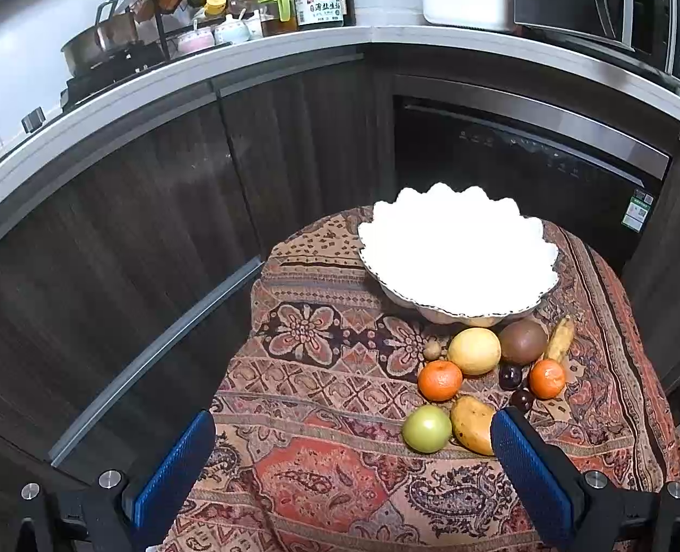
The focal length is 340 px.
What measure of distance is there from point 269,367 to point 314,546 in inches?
8.56

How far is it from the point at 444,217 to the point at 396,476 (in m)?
0.409

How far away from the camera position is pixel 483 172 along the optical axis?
2.144 ft

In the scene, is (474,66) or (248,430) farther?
(474,66)

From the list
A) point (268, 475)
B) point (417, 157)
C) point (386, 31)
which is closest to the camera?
point (268, 475)

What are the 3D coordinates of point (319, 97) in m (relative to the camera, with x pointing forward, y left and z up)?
(0.584, 0.042, 0.348)

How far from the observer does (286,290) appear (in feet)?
1.605

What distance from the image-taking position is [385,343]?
40.3 centimetres

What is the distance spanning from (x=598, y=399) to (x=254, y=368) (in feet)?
1.423

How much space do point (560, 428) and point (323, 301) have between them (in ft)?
1.133

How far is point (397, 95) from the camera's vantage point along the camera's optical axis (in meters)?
0.671

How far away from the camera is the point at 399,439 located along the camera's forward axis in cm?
31.1

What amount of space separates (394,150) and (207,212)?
0.482m

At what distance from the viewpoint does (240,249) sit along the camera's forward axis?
1.956 feet

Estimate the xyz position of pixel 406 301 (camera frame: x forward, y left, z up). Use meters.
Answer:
(0.385, -0.077, -0.029)

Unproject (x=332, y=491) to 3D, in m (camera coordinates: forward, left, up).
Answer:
(0.275, 0.009, -0.207)

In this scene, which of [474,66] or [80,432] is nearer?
[80,432]

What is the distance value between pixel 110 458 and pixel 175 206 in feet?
1.619

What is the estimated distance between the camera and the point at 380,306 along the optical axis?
1.478 ft

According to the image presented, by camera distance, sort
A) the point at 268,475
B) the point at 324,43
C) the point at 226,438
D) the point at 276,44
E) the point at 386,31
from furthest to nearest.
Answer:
1. the point at 386,31
2. the point at 324,43
3. the point at 276,44
4. the point at 226,438
5. the point at 268,475

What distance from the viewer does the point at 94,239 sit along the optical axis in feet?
1.200

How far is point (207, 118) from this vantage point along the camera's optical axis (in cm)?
43.6

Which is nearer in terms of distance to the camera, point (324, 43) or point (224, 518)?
point (224, 518)
